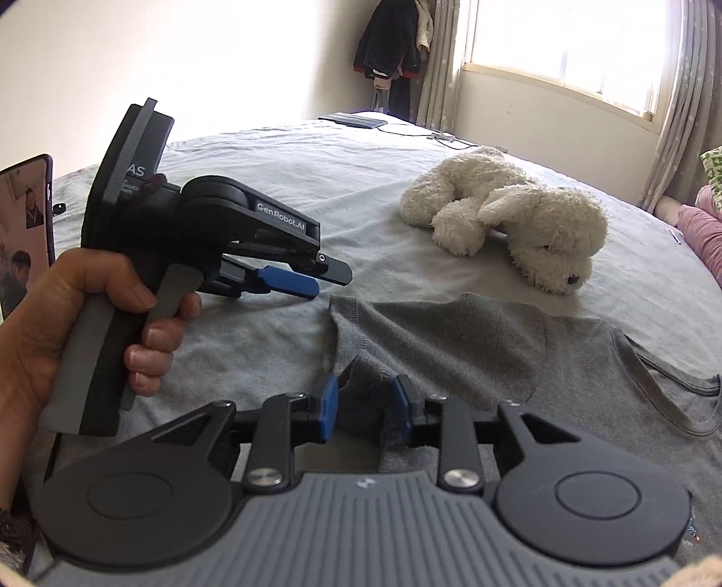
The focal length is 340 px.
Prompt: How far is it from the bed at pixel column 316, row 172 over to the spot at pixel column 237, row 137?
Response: Approximately 45.5 cm.

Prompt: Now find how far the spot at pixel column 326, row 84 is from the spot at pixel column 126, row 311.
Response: Approximately 225.6 cm.

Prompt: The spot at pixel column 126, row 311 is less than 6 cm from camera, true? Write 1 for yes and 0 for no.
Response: 0

